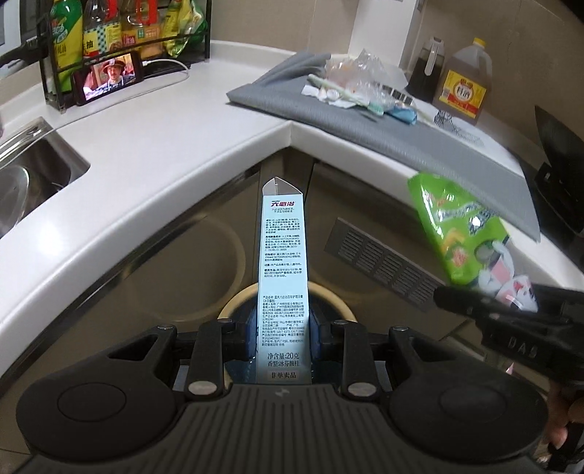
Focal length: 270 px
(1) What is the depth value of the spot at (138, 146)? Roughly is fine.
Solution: About 280 mm
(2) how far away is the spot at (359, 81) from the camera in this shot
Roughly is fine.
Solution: About 414 mm
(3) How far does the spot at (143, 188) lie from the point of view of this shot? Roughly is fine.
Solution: About 231 mm
